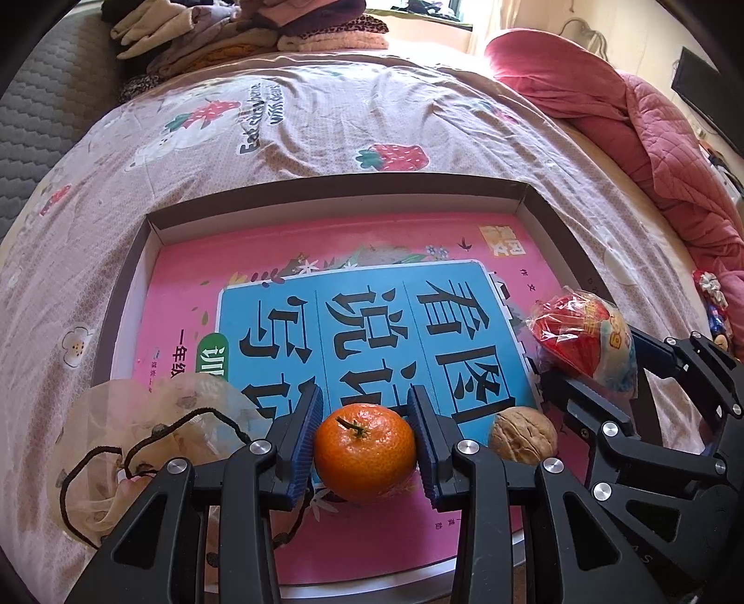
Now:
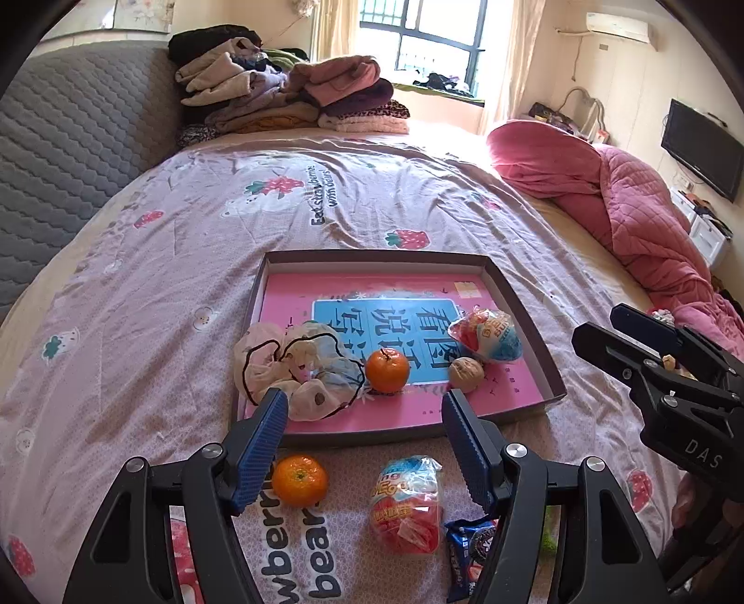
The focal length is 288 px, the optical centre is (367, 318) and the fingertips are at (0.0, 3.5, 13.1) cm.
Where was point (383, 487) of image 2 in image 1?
out of view
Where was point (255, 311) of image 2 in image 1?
[125, 328]
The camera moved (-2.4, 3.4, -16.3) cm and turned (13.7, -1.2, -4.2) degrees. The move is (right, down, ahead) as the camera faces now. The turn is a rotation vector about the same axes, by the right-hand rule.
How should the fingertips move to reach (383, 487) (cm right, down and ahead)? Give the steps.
In image 1: out of view, so can't triangulate
Estimated depth ~ 16.0 cm
Right of the camera ~ 1.0 cm
Down from the camera ~ 10.7 cm
Offset = (right, down, depth) - fingertips = (1.0, 10.7, 16.0) - (0.0, 3.5, 13.1) = (1.0, 7.2, 2.9) cm
Is that point where the fingertips would close? no
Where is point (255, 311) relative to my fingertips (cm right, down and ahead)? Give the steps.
In image 1: (125, 328)
Lens distortion: too large to triangulate
Estimated depth ~ 28.9 cm
Right of the camera ~ -11.9 cm
Down from the camera ~ -0.8 cm
Offset = (right, down, depth) - fingertips = (-11.9, -0.8, 28.9) - (0.0, 3.5, 13.1) = (-11.9, -4.3, 15.8) cm
Is that point where the fingertips would close? no
